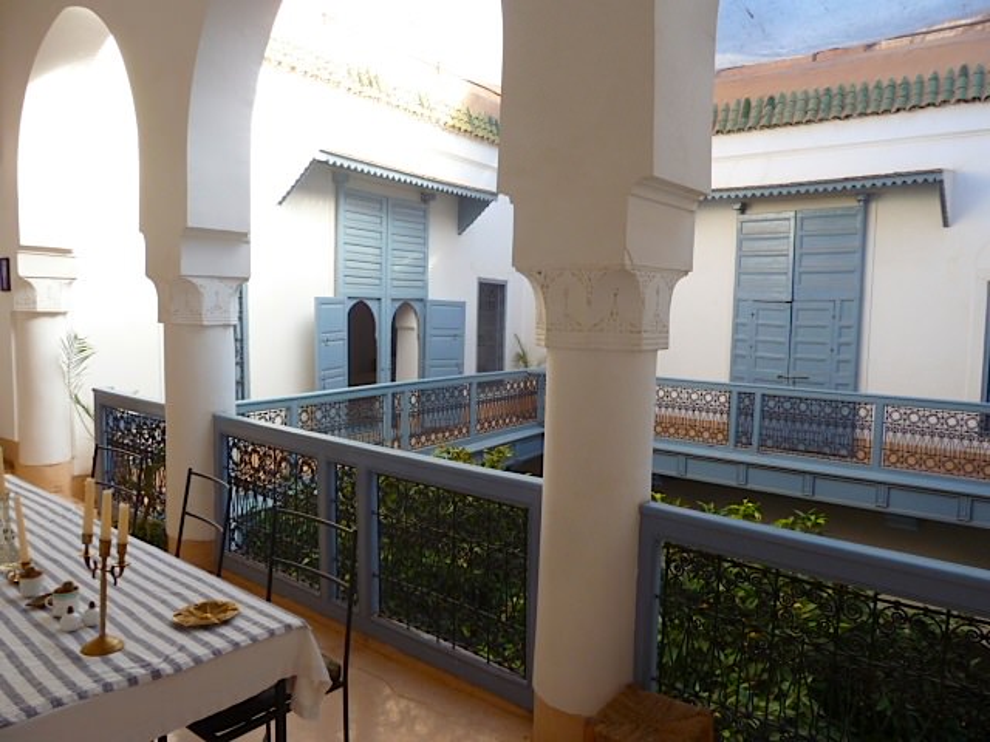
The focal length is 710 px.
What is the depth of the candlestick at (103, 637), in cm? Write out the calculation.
Edge pixels: (110, 540), (89, 657)
True size ≈ 28.9 cm
Apparent size = √((110 - 89)² + (657 - 540)²) = 119 px
Depth = focal length × true size / apparent size = 710 × 28.9 / 119 = 172.4 cm
